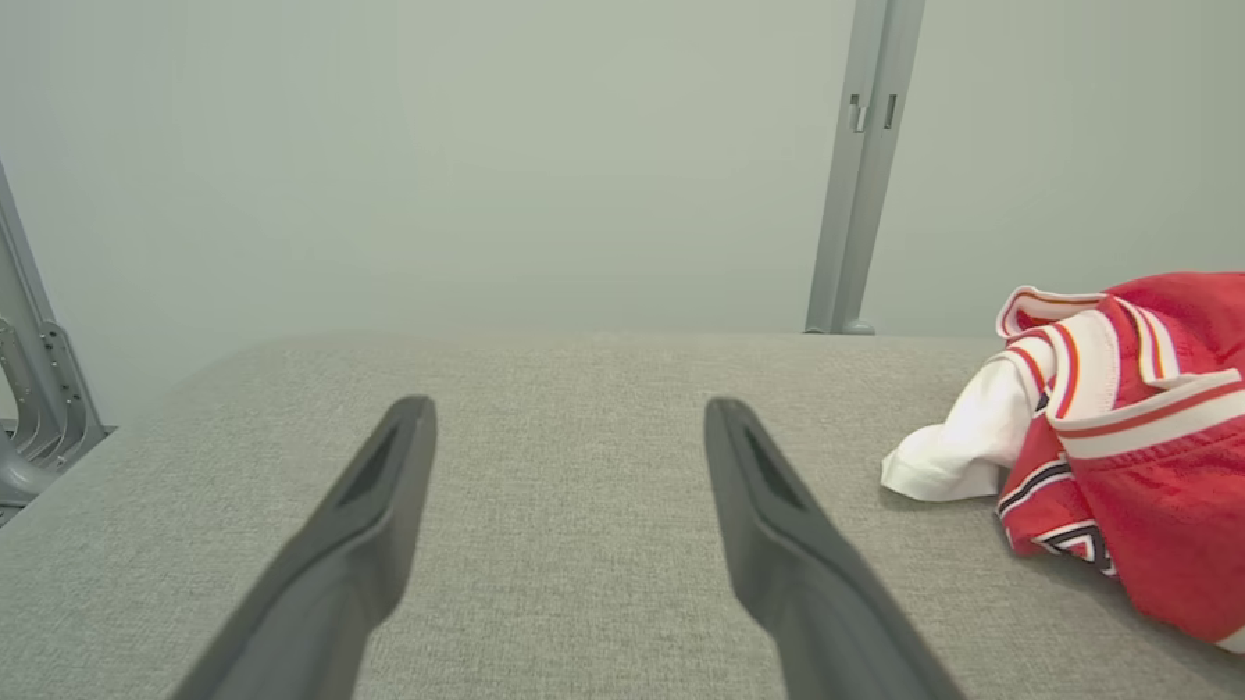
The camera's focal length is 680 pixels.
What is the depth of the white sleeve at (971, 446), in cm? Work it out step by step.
Actual size ~ 7.1 cm
Endpoints: (916, 498), (1031, 392)
Size in pixels = sqrt((1031 - 916)**2 + (498 - 392)**2) = 156 px
Distance = focal length * actual size / size in pixels = 680 * 7.1 / 156 = 30.9 cm
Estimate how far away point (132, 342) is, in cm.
90.4
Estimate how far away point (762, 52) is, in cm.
69.0
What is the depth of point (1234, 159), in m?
0.70
